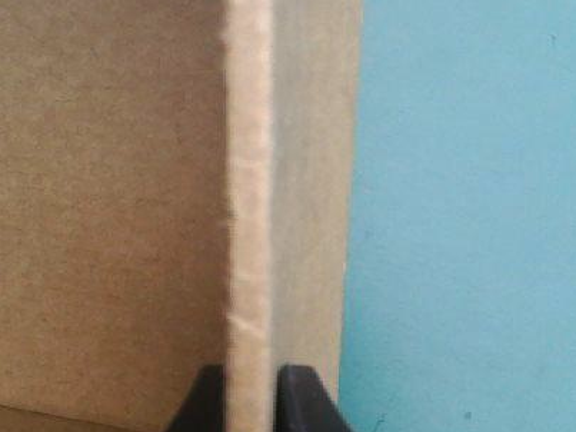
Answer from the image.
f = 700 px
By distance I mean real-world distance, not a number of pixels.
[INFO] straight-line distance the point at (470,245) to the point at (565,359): 62 millimeters
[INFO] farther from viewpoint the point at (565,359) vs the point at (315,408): the point at (565,359)
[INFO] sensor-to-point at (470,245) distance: 315 millimeters
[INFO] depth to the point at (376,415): 309 millimeters
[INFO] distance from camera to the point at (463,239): 316 millimeters
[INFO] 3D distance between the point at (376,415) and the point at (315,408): 219 millimeters
